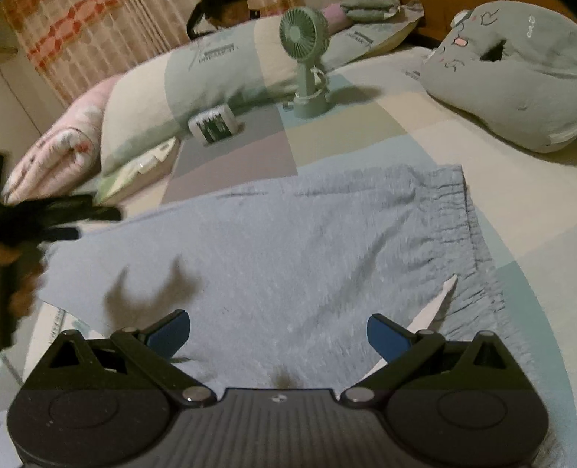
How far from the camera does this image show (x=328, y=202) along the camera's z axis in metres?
0.305

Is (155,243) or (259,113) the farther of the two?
(259,113)

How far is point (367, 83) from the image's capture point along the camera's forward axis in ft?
1.694

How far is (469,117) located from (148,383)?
0.480 m

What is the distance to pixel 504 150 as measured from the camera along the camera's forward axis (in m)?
0.272

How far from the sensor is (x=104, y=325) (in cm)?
30.3

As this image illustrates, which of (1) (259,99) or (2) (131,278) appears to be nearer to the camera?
(2) (131,278)

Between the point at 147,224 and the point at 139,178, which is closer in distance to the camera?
the point at 147,224

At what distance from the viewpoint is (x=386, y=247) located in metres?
0.239

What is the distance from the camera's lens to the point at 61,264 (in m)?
0.470

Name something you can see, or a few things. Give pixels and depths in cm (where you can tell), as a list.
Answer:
- light blue garment [288, 247]: 28.0 cm
- grey plush cushion [511, 77]
- tissue pack [214, 125]: 51.2 cm
- small green desk fan [307, 62]: 42.0 cm
- white drawstring [437, 303]: 16.5 cm
- patchwork bed sheet [344, 132]: 40.6 cm

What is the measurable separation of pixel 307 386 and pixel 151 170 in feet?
1.726

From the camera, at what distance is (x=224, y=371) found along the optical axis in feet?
0.684

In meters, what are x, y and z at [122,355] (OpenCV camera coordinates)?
(-0.053, 0.038, 0.071)

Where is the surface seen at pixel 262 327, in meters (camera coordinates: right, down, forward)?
(-0.022, 0.081, 0.229)

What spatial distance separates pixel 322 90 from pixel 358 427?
530 mm

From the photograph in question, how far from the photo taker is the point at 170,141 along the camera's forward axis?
2.045 feet

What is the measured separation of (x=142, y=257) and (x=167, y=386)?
1.163 feet
